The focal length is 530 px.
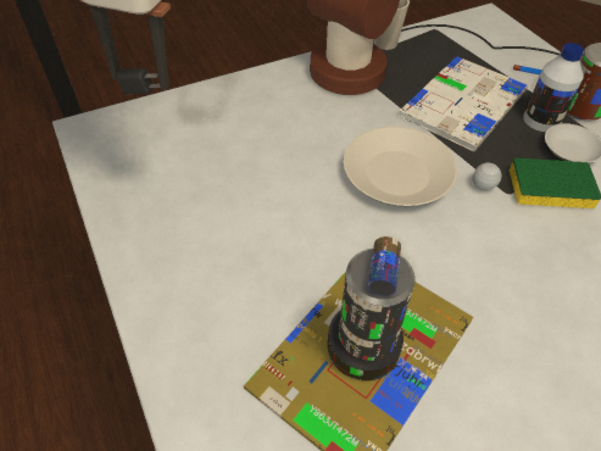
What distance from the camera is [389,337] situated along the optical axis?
54.3cm

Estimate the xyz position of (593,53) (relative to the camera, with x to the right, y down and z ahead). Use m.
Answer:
(0.470, -0.277, 0.843)

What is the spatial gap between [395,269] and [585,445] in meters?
0.305

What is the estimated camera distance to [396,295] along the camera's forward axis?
49.1 cm

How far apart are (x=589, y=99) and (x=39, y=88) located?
2.251m

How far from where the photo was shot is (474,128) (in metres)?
0.872

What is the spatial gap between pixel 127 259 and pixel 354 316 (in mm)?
347

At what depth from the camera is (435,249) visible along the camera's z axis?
73.3cm

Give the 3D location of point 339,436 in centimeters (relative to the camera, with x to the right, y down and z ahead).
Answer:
(4.1, 22.2, 56.4)

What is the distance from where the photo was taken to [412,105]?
909 millimetres

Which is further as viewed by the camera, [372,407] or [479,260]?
[479,260]

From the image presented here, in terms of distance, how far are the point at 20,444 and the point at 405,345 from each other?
1238 mm

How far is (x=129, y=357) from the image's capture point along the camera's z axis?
2.067ft

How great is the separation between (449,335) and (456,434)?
11.3cm

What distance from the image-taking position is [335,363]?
0.604 meters

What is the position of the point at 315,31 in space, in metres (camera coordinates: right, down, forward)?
(0.075, -0.986, 2.700)

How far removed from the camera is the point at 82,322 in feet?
5.397

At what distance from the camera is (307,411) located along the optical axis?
1.907 ft

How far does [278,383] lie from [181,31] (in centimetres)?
244.8

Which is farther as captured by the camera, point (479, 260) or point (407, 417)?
point (479, 260)
